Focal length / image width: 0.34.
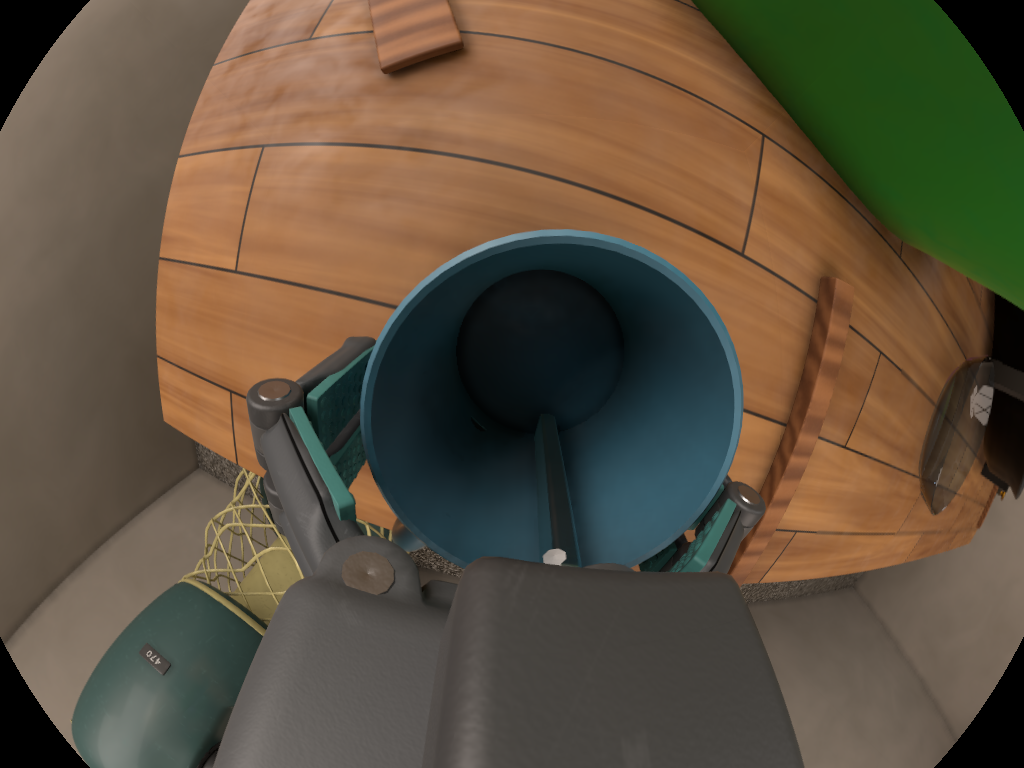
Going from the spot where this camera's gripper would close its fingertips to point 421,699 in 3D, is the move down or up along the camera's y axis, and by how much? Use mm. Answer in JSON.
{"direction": "down", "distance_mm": 17}

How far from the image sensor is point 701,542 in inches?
2.64

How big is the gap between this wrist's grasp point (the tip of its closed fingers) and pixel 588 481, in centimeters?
3.9

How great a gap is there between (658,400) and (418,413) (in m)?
0.09

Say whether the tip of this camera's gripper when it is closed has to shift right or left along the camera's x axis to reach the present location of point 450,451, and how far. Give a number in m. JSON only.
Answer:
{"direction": "left", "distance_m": 0.026}

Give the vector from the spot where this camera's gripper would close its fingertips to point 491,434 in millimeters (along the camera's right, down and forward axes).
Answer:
(-12, 6, 41)

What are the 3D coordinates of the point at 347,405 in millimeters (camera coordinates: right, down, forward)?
(-52, 7, 99)

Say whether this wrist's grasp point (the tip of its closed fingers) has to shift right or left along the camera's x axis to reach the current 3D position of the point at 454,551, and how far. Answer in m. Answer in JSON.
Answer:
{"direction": "left", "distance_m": 0.018}

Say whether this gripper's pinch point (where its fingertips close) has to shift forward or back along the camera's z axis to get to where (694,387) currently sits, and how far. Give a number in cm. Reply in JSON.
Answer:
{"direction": "back", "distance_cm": 3.6}

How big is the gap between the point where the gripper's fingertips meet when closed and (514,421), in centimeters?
5.7

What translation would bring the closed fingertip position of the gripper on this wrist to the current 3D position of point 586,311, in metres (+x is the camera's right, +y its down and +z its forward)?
(0.037, -0.057, 0.037)

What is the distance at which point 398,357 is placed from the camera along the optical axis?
8.9cm

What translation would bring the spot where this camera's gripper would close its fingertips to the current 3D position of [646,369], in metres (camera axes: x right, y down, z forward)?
(0.059, -0.026, 0.010)

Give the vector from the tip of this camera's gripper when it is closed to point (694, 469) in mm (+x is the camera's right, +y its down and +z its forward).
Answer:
(55, 7, -41)

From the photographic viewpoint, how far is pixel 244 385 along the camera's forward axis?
199mm

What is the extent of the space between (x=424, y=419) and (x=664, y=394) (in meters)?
0.09

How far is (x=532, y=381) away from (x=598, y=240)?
0.401 ft

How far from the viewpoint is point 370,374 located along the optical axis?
0.08 meters

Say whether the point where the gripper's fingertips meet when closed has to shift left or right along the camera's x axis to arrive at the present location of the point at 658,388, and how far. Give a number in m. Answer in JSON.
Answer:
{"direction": "right", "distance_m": 0.058}

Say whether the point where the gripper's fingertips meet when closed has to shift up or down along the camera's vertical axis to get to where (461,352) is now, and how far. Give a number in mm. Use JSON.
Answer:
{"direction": "up", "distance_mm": 36}
